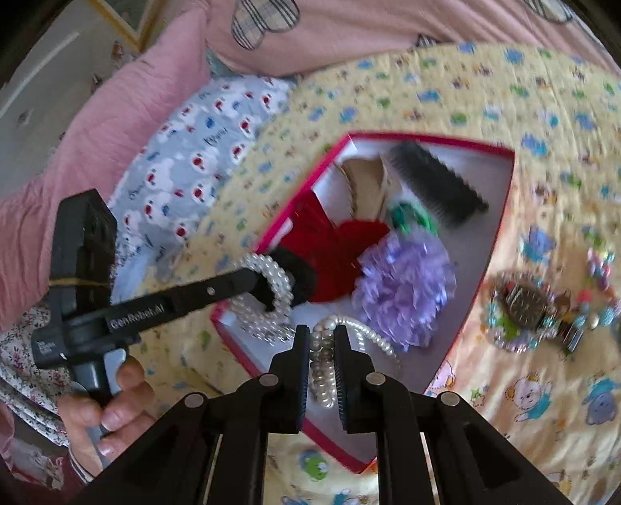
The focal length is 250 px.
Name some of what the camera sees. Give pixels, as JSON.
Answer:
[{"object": "pearl necklace", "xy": [323, 346]}, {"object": "watch", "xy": [528, 306]}]

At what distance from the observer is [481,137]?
0.683 ft

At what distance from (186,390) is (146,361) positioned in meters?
0.177

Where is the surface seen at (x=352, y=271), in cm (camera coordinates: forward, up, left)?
(19.9, -1.6, -3.5)

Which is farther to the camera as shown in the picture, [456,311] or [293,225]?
[293,225]

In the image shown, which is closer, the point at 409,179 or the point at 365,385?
the point at 365,385

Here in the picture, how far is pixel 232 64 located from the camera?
512 mm

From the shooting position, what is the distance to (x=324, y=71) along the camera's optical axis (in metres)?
0.417

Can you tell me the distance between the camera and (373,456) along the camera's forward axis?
0.375 ft

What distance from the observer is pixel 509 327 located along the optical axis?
0.417ft

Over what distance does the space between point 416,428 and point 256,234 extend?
304mm

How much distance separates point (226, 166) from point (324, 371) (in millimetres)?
495

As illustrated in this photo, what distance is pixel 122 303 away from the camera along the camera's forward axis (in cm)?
9.7

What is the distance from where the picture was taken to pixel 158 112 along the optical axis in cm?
48.9

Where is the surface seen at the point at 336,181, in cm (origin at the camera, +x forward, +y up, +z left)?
(28.5, 8.6, -3.1)

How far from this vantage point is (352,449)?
0.127 metres

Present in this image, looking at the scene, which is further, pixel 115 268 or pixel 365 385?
pixel 115 268

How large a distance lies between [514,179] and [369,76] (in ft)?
1.002
